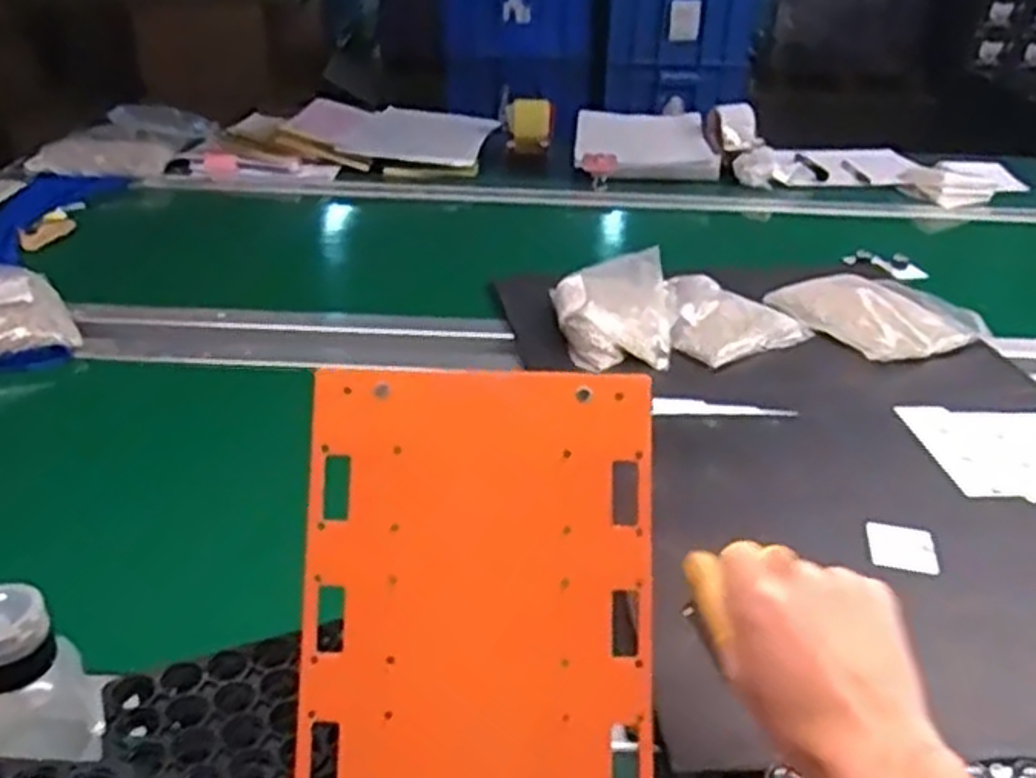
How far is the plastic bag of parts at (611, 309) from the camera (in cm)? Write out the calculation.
Edge pixels: (655, 245), (656, 370)
Physical size ≈ 12.9 cm
Size in the image = √((656 − 655)² + (370 − 245)²) = 125 px
Focal length ≈ 970 px
Distance from the camera = focal length × physical size / size in the image = 970 × 12.9 / 125 = 100.1 cm
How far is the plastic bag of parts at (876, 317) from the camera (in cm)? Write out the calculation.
Edge pixels: (764, 298), (990, 336)
Physical size ≈ 24.4 cm
Size in the image = √((990 − 764)² + (336 − 298)²) = 229 px
Distance from the camera = focal length × physical size / size in the image = 970 × 24.4 / 229 = 103.4 cm
